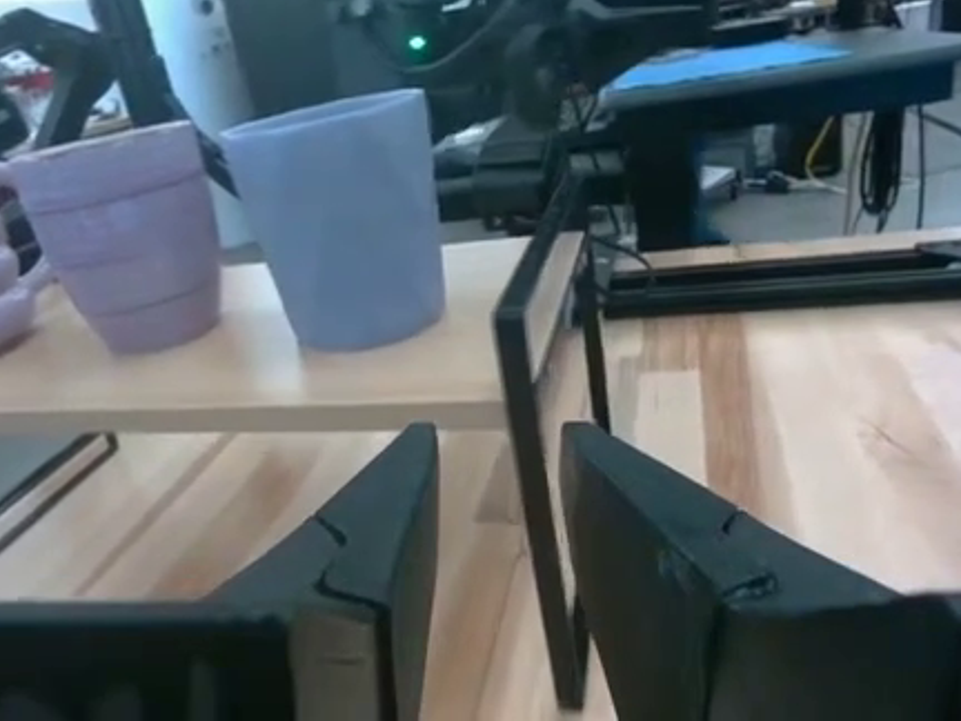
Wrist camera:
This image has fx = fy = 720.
(1) Should the end effector go left or right so it's aligned with the blue-grey mug at (339, 221)?
Solution: left
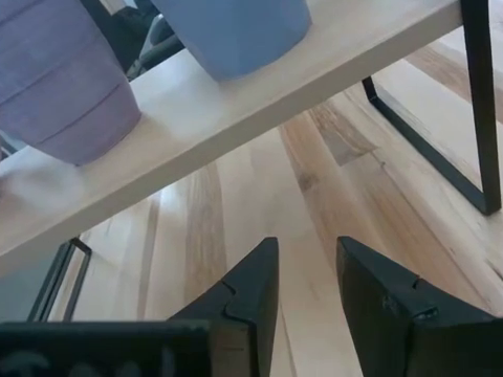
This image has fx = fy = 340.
(2) Should the end effector go left or right so it's aligned with the board at (252, 94)?
Solution: left
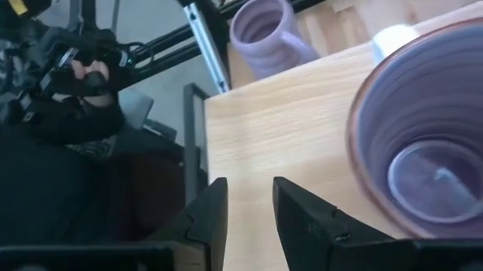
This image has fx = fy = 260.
(3) Should the end effector go left or right so it's aligned with the purple mug at (426, 156)?
Solution: right
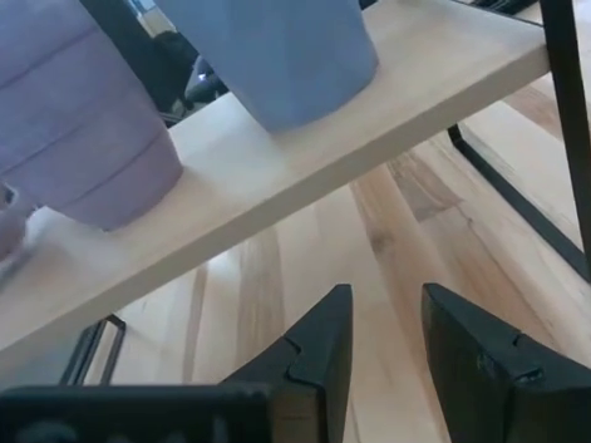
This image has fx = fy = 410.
(4) Should the end effector go left or right so it's aligned with the purple mug at (64, 132)?
Solution: left
